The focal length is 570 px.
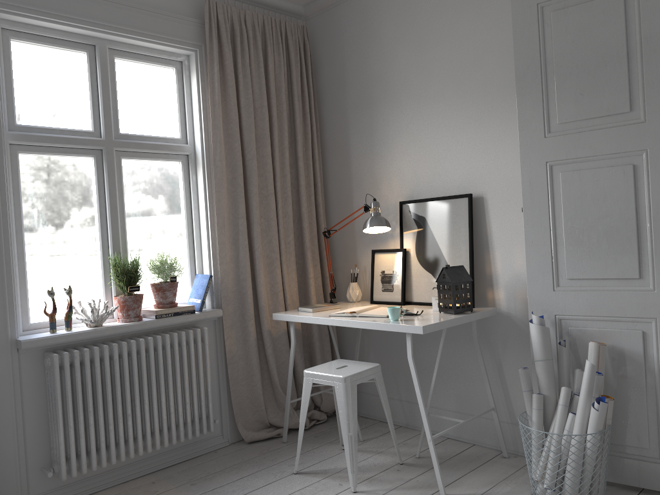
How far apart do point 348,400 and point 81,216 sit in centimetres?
168

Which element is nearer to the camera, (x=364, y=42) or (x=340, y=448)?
(x=340, y=448)

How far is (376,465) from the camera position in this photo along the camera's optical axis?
9.77ft

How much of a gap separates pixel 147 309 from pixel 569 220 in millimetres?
2213

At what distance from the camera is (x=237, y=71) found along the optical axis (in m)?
3.46

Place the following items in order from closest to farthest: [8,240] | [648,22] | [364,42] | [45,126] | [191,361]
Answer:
[648,22] < [8,240] < [45,126] < [191,361] < [364,42]

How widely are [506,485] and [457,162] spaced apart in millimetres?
1662

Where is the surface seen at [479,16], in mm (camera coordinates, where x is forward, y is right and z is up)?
(3031, 795, 1215)

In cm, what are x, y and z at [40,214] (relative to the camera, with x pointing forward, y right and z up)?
(288, -145, 15)

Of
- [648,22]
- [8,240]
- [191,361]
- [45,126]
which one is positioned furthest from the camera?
[191,361]

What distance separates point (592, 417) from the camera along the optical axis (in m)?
2.31

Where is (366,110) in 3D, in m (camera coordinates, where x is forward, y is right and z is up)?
(3.64, 0.23, 0.86)

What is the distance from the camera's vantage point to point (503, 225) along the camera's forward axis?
300 cm

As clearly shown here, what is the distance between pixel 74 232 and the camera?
2.99 m

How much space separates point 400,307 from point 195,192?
4.65ft

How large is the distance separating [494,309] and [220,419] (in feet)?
5.65

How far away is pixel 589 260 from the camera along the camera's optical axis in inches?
102

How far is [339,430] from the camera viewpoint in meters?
3.21

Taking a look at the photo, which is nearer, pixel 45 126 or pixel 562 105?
pixel 562 105

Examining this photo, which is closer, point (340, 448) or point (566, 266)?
point (566, 266)

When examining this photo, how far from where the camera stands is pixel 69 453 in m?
2.70

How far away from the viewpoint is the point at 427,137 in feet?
10.9

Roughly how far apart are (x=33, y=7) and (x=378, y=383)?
2499 mm
